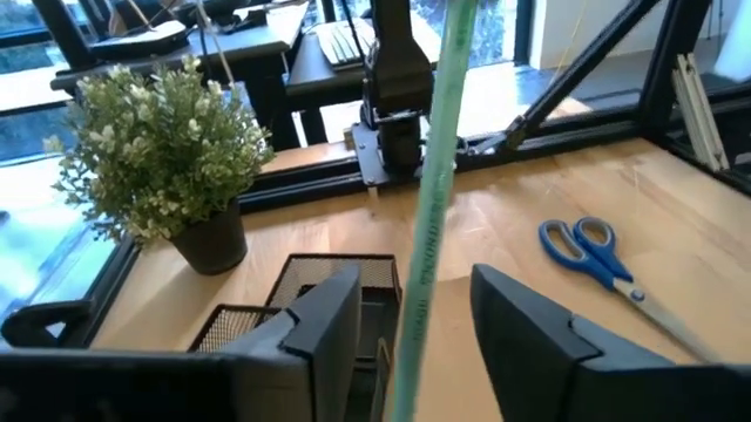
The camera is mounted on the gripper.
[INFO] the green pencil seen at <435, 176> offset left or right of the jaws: right by 0.004 m
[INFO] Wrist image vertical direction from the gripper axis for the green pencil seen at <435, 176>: up
